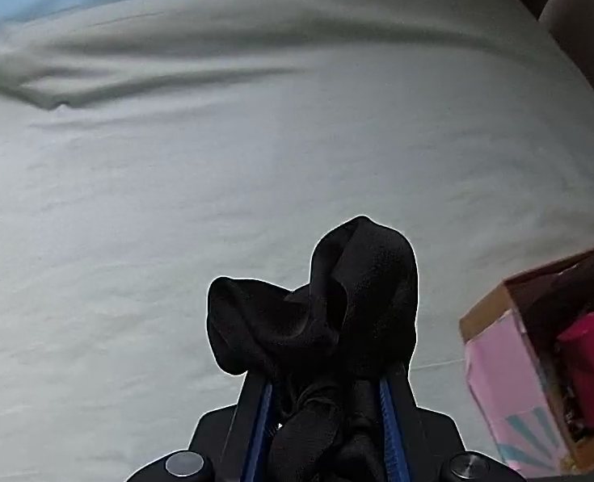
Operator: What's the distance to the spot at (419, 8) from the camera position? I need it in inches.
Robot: I'd say 22 inches.
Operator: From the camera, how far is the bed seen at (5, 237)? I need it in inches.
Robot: Depth: 15 inches.
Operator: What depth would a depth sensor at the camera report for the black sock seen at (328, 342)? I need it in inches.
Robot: Approximately 4 inches.
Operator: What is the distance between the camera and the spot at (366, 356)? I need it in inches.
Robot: Depth: 4 inches.
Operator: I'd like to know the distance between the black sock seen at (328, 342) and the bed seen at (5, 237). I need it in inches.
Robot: Approximately 15 inches.
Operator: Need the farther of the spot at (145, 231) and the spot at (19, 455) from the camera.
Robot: The spot at (145, 231) is farther.
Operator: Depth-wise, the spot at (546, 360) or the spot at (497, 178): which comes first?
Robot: That's the spot at (546, 360).
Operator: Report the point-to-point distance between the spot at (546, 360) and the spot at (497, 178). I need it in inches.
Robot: That's roughly 8 inches.
